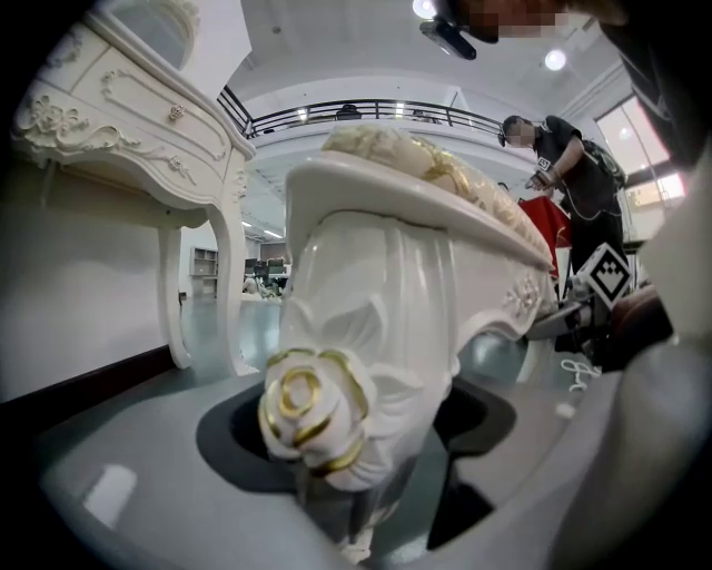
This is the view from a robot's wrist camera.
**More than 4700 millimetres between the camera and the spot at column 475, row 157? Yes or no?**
no

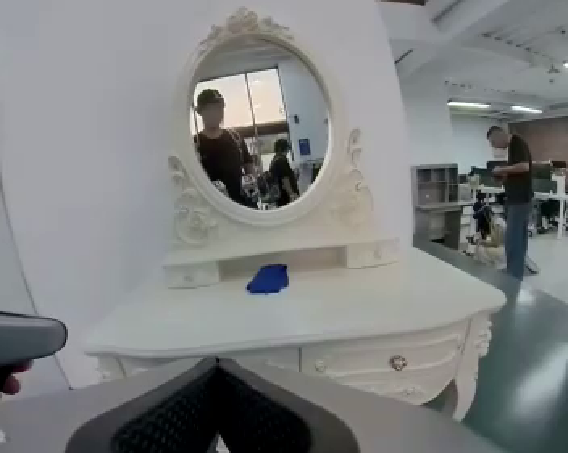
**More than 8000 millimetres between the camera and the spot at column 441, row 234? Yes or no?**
no

